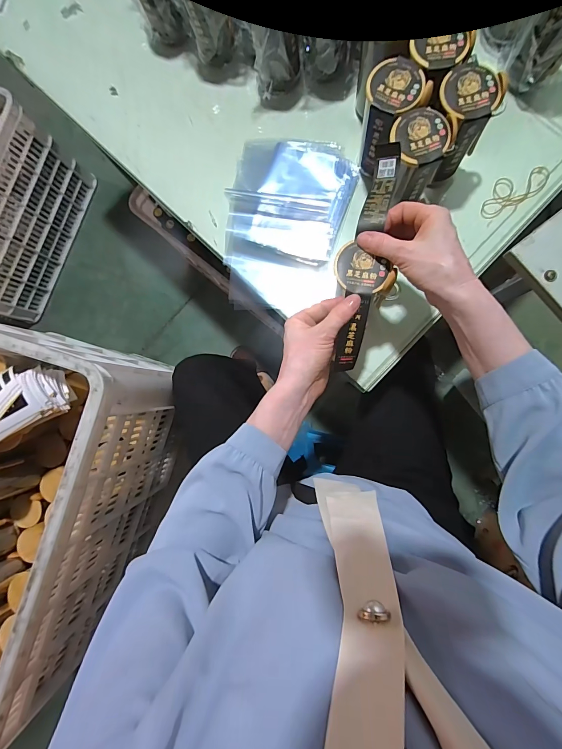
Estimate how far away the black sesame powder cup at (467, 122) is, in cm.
44.4
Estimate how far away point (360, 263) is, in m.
0.38
